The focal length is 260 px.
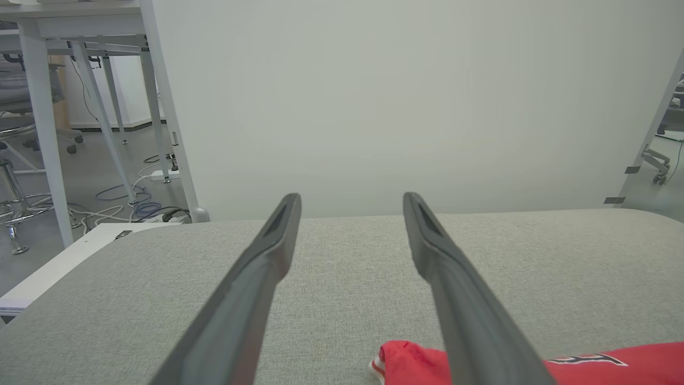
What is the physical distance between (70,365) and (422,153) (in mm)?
670

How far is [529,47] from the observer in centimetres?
54.6

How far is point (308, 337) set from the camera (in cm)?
24.8

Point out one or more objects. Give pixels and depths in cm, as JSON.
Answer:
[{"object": "garment", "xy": [406, 363], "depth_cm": 19.3}]

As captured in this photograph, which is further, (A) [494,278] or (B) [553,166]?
(B) [553,166]

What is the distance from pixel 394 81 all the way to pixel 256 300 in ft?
1.938

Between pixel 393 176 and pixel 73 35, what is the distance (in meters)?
0.944

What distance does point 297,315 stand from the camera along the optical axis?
0.886ft

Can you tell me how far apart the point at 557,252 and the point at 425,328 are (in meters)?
0.254

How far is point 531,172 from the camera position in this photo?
2.194 ft

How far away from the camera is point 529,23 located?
52.7 centimetres

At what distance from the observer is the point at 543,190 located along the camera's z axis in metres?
0.691

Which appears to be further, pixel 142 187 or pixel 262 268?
pixel 142 187

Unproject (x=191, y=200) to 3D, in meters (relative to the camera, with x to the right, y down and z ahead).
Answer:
(-0.417, 0.049, 0.717)

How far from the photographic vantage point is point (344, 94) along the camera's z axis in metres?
0.594

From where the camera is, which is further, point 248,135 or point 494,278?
point 248,135

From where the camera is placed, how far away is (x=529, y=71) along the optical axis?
566 mm

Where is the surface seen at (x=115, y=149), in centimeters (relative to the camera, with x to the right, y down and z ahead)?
(-106.6, -15.7, 119.1)
